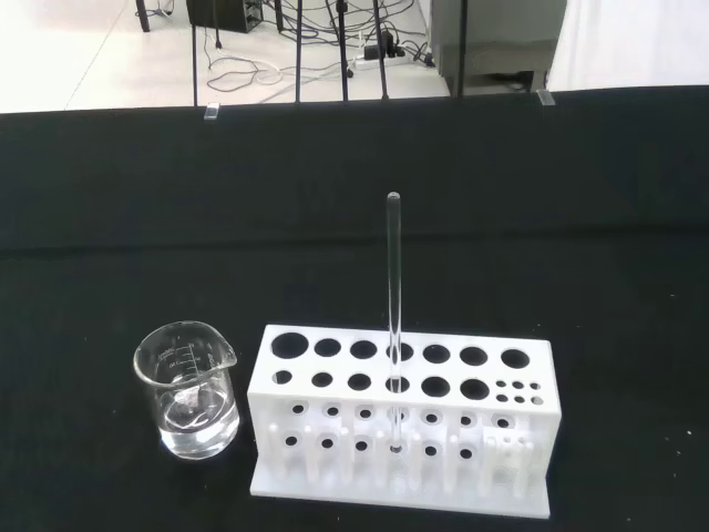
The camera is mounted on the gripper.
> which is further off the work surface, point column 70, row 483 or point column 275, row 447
Point column 275, row 447.
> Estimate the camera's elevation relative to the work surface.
Approximately 488mm.
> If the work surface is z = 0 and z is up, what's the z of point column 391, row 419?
Approximately 62mm.
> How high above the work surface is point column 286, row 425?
Approximately 54mm.
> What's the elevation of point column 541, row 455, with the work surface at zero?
Approximately 38mm.
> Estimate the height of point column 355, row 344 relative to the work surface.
Approximately 79mm.
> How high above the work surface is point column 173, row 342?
Approximately 78mm.
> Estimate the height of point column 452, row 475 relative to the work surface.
Approximately 27mm.
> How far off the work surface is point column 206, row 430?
Approximately 31mm.
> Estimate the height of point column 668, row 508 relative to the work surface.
Approximately 0mm.
